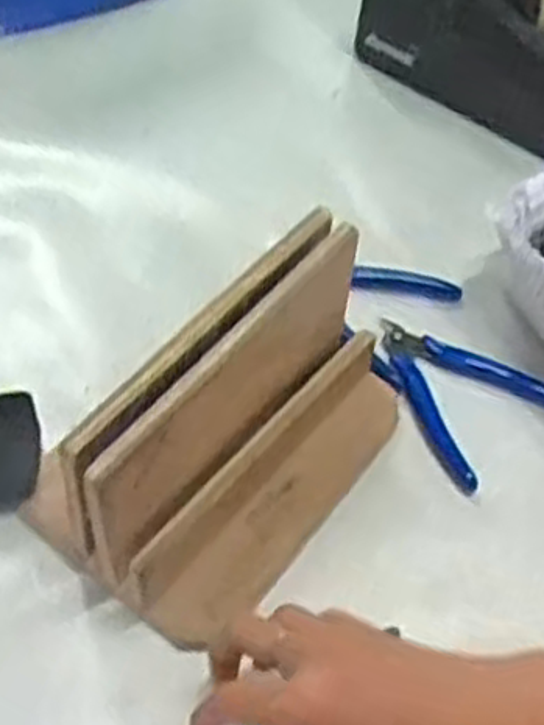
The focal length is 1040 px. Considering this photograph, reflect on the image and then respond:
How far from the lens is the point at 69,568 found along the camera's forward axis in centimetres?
54.2

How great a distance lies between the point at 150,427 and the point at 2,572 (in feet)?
0.46

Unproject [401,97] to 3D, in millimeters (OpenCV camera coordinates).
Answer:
(94, -191, 762)

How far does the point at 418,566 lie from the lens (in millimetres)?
560

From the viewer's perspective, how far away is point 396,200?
2.357 feet

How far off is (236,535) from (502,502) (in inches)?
6.05

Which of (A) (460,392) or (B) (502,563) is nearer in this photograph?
(B) (502,563)

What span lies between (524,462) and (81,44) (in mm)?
431

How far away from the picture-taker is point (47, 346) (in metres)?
0.62

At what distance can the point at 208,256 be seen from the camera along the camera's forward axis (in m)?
0.69

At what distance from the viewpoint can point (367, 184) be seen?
2.379 feet

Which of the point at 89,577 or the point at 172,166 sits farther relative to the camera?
the point at 172,166

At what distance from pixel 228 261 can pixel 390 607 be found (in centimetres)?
25.4

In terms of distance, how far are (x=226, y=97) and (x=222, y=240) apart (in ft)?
0.47

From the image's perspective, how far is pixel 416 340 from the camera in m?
0.64

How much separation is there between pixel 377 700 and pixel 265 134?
46.4cm

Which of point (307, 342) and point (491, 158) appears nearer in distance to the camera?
point (307, 342)

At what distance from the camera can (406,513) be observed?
582 mm

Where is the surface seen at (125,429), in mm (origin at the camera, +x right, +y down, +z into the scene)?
(-66, 30, 462)

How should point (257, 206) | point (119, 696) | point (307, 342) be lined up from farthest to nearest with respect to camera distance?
point (257, 206)
point (307, 342)
point (119, 696)

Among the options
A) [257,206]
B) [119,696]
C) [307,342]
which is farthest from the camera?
[257,206]

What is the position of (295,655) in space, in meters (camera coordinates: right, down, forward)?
(0.010, 0.126, 0.438)

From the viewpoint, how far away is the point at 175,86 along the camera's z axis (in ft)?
2.54
